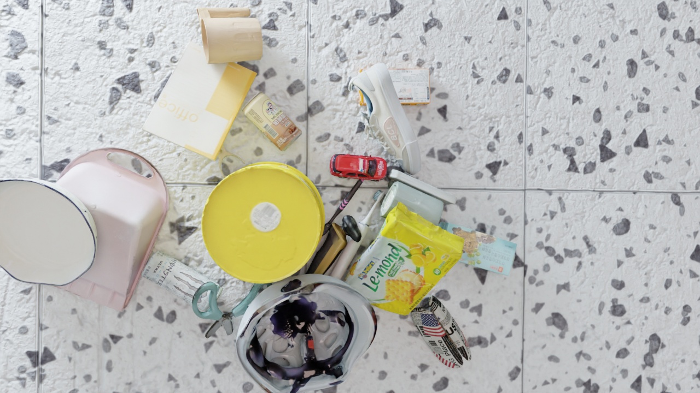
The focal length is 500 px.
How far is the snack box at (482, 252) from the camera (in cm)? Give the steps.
Endpoints: (439, 226), (516, 248)
Physical size ≈ 17.5 cm
Size in the image = √((516 - 439)² + (248 - 226)²) = 80 px
Depth = focal length × physical size / size in the image = 500 × 17.5 / 80 = 109.4 cm
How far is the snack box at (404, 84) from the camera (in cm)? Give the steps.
Endpoints: (358, 91), (430, 90)
Physical size ≈ 15.1 cm
Size in the image = √((430 - 358)² + (91 - 90)²) = 72 px
Depth = focal length × physical size / size in the image = 500 × 15.1 / 72 = 104.9 cm
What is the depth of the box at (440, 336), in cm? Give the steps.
Endpoints: (421, 301), (462, 365)
Physical size ≈ 16.3 cm
Size in the image = √((462 - 421)² + (365 - 301)²) = 76 px
Depth = focal length × physical size / size in the image = 500 × 16.3 / 76 = 107.2 cm
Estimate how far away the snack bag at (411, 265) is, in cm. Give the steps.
Endpoints: (432, 223), (374, 305)
Physical size ≈ 20.1 cm
Size in the image = √((432 - 374)² + (305 - 223)²) = 100 px
Depth = focal length × physical size / size in the image = 500 × 20.1 / 100 = 100.5 cm
